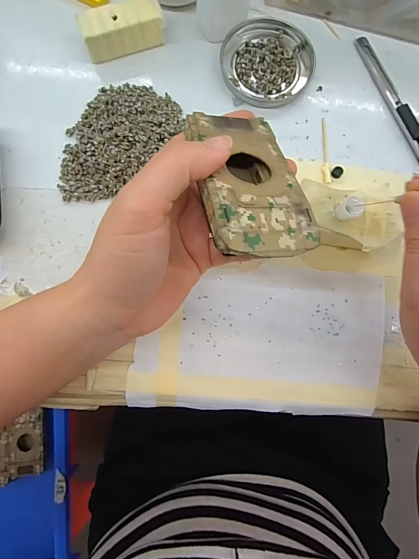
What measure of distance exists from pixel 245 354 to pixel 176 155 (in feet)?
0.514

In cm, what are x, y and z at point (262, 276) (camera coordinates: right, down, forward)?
(4.1, -0.2, 24.1)

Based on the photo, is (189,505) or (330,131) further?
(189,505)

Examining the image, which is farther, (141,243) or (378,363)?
(378,363)

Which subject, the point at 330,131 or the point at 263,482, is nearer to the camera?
the point at 330,131

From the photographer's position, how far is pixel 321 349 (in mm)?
236

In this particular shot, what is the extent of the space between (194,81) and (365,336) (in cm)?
25.3

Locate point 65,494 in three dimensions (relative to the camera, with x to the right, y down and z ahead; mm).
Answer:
(-193, 290, 432)

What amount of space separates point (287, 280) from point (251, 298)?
0.032 m

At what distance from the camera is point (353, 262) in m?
0.244

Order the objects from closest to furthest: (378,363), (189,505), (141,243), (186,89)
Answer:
1. (141,243)
2. (378,363)
3. (186,89)
4. (189,505)

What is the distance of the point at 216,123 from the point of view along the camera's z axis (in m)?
0.171

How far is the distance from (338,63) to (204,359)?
0.917 feet

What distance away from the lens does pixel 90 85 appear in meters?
0.261

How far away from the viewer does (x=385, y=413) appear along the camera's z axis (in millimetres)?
233

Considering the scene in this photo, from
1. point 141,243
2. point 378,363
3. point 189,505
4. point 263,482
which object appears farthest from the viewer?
point 263,482

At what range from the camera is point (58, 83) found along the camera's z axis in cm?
25.8

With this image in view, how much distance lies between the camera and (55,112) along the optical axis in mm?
255

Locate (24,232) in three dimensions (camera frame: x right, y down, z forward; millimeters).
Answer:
(-143, -36, 241)

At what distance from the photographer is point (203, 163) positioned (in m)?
0.137

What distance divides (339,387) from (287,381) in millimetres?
39

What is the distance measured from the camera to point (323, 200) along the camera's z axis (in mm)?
217

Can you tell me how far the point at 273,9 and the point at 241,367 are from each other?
0.316m
